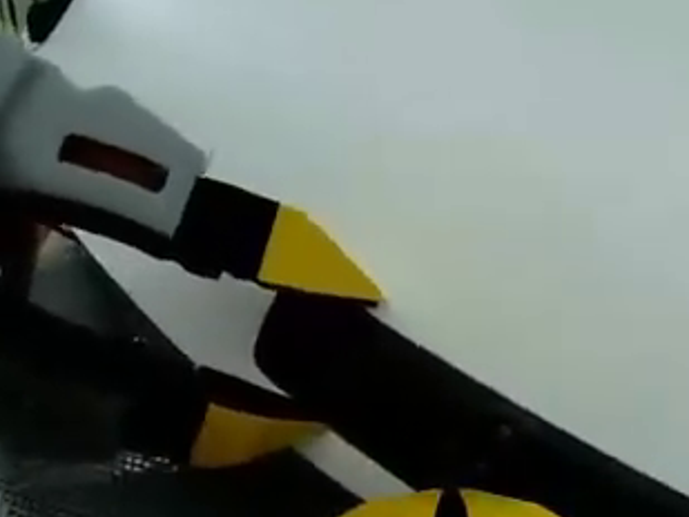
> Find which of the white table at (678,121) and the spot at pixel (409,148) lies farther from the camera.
The spot at pixel (409,148) is the farther one.
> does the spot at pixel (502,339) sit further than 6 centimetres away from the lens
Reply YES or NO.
YES.
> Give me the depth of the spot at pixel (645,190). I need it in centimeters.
The depth is 12.0 centimetres.
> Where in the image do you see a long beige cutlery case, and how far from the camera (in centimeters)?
No long beige cutlery case in view, so I can't say.
